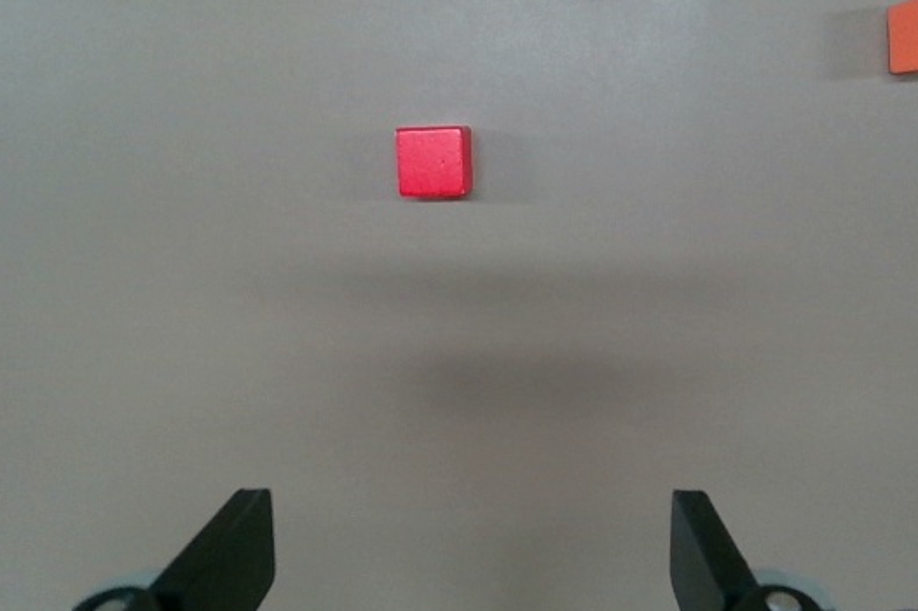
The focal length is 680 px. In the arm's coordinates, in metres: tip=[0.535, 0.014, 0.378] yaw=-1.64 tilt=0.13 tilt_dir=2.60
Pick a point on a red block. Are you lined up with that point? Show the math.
Red block: at (431, 154)
Spot straight below the gripper: (532, 230)
Error right in the image ~ -0.071 m
Error up in the image ~ 0.064 m
Image right, in the arm's axes = (cos(yaw), sin(yaw)) = (cos(-1.64), sin(-1.64)) = (-0.069, -0.998)
Image up, in the arm's axes = (-sin(yaw), cos(yaw)) = (0.998, -0.069)
Move = error right * image right + error up * image up = -0.071 * (-0.069, -0.998) + 0.064 * (0.998, -0.069) = (0.069, 0.066) m
New position = tip + move = (0.535, 0.014) + (0.069, 0.066) = (0.604, 0.080) m
Distance to move = sqrt(0.069**2 + 0.066**2) = 0.095 m
Lined up (within 0.02 m)? 0.095 >= 0.02, so no
